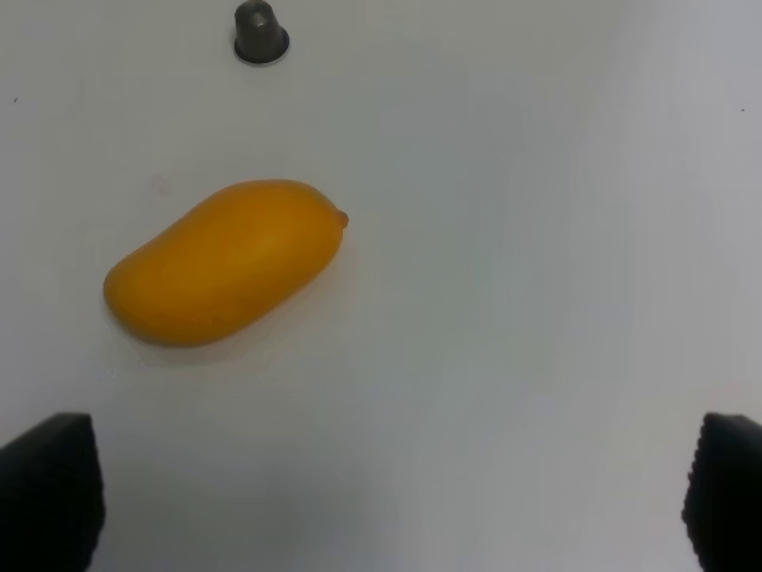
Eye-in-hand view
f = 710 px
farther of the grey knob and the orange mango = The grey knob
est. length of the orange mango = 117 millimeters
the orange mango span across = 63 millimeters
